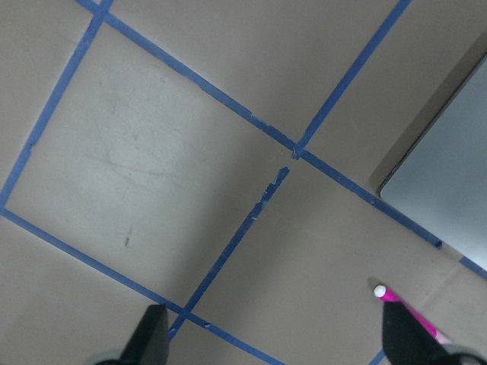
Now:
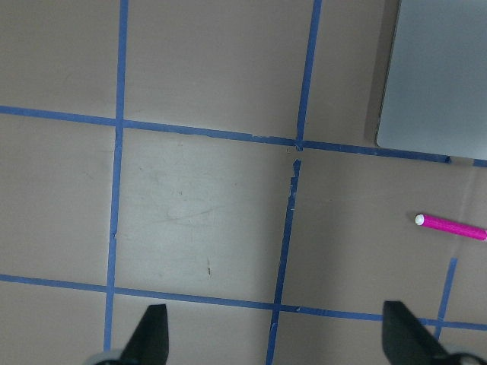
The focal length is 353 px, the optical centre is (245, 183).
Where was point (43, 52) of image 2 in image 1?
out of view
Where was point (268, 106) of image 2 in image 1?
[276, 94]
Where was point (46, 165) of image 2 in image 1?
out of view
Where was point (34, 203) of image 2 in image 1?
out of view
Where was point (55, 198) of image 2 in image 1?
out of view
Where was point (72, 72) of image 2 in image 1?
out of view
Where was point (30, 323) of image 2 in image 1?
out of view
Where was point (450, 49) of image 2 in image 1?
out of view
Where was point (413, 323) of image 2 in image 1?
on the gripper
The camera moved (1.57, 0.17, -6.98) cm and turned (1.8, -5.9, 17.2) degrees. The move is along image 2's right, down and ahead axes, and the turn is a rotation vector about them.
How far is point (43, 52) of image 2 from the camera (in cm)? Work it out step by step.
Same point in image 1: out of view, so can't triangulate
Depth ≈ 45.1 cm
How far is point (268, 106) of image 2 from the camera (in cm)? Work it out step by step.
Same point in image 1: (276, 94)
Lens distortion: small
With the camera's turn undone = (276, 94) rotated by (-1.8, 5.9, -17.2) degrees = (286, 94)
Parallax in x = 286 − 268 = 18 px
Pixels from centre = 286 − 245 = 41 px
Depth = (focal length × move right − pixels from centre × move ahead) / parallax = (353 × 1.57 − 41 × (-6.98)) / 18 = (554.21 − (-286.18)) / 18 = 840.39 / 18 = 46.7 cm
